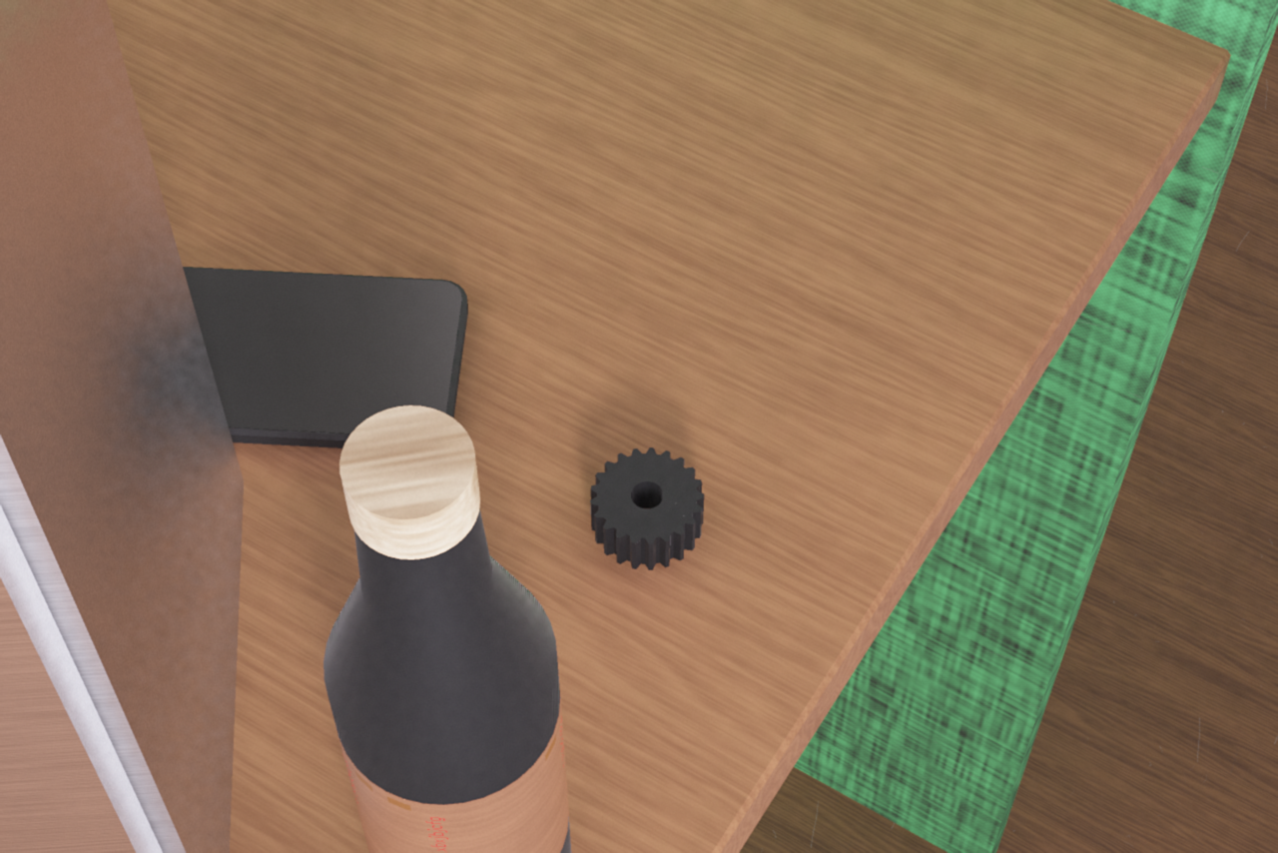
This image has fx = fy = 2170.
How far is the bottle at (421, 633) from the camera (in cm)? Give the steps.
Physical size ≈ 5.6 cm
Endpoints: (328, 640), (550, 624)
Size in the image = √((550 − 328)² + (640 − 624)²) = 223 px
Depth = focal length × physical size / size in the image = 2170 × 5.6 / 223 = 54.5 cm
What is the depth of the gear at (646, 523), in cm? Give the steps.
Physical size ≈ 4.0 cm
Endpoints: (646, 450), (646, 567)
Size in the image = 567 − 450 = 117 px
Depth = focal length × physical size / size in the image = 2170 × 4.0 / 117 = 74.2 cm
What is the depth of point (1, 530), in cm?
44.8
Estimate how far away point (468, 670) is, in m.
0.524
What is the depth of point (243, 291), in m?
0.786
